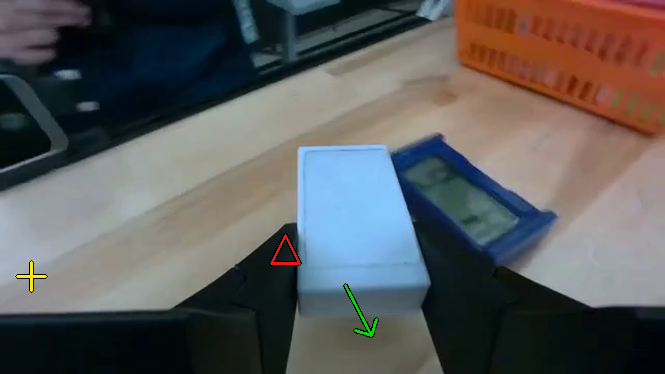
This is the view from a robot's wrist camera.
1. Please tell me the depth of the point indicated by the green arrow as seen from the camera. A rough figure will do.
around 11 cm
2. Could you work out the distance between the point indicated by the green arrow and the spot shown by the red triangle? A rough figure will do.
around 5 cm
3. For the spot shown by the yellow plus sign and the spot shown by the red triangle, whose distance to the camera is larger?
the spot shown by the yellow plus sign
